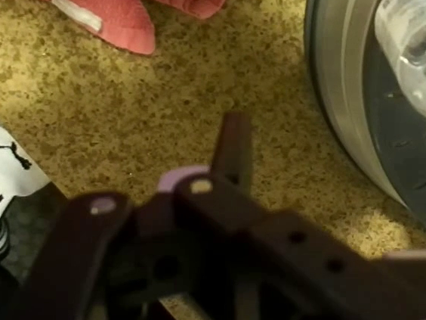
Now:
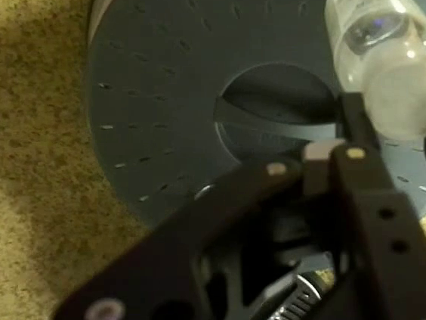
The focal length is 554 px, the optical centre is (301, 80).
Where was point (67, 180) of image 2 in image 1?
hidden
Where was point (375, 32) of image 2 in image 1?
moved
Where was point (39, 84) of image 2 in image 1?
[261, 126]
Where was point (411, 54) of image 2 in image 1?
moved
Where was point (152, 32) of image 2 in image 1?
out of view
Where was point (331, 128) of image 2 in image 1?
out of view
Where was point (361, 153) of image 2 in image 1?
on the gripper
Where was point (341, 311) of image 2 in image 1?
on the gripper
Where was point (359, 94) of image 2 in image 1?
moved
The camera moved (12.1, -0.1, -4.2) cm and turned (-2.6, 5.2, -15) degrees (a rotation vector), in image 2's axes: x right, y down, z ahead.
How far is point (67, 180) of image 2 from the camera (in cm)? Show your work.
In image 1: hidden, so can't triangulate
Estimated depth ~ 41.1 cm
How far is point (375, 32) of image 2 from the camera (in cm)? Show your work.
In image 1: it moved, so can't triangulate
Estimated depth ~ 16.4 cm
